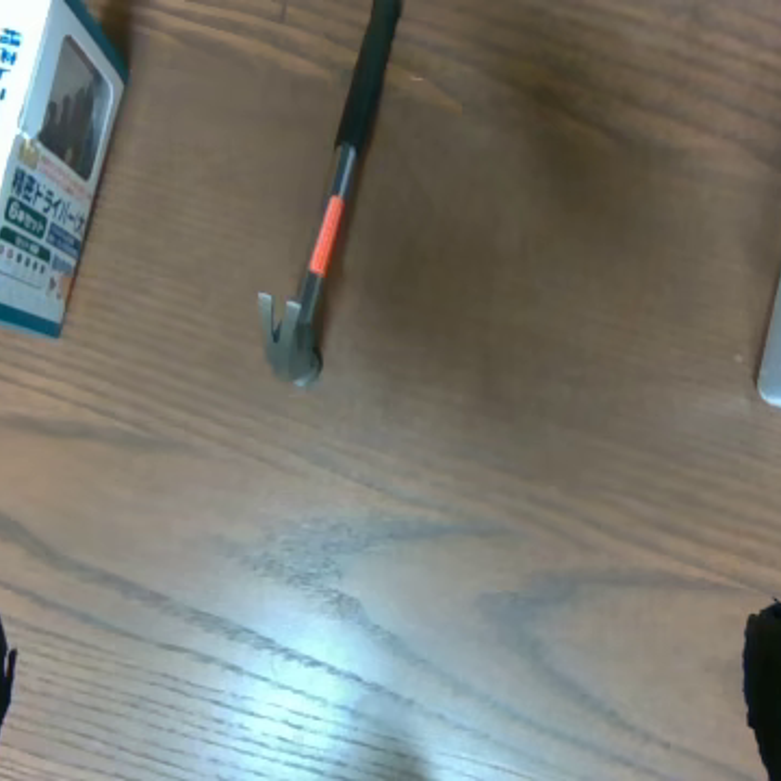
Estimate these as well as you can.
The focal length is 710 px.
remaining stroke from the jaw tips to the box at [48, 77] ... 21.7 centimetres
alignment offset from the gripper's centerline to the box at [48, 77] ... left: 13.1 centimetres, up: 6.3 centimetres
